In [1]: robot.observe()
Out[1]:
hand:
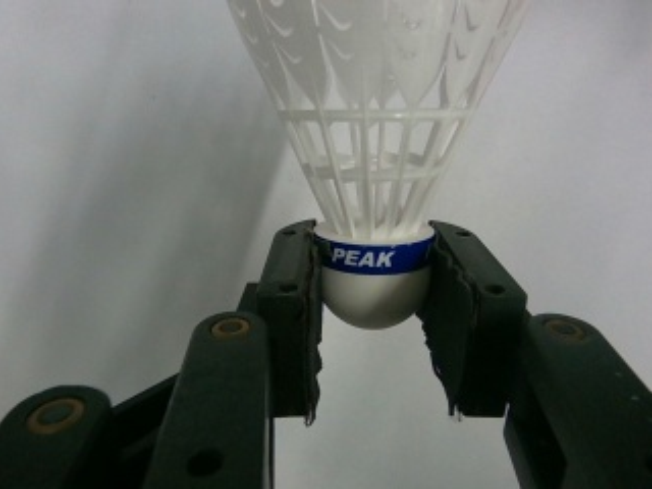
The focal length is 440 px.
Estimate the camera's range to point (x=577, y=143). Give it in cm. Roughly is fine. around 20 centimeters
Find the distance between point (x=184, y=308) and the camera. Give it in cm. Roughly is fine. around 18 centimeters
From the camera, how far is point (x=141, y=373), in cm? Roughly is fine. around 18 centimeters
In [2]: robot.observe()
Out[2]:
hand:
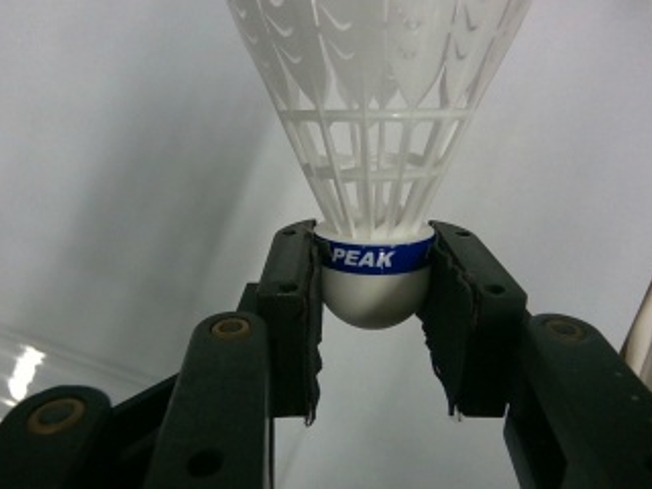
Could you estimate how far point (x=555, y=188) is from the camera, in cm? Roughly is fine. around 24 centimeters
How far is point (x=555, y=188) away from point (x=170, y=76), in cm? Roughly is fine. around 21 centimeters
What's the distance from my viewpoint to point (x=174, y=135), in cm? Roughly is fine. around 21 centimeters
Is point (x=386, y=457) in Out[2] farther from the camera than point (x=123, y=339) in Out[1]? yes
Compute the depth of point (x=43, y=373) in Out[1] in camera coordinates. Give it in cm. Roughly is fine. around 18 centimeters
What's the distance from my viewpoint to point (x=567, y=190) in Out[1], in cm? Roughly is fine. around 20 centimeters
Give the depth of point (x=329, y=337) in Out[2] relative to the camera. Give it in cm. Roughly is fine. around 23 centimeters
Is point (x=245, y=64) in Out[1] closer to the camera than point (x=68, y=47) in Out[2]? yes
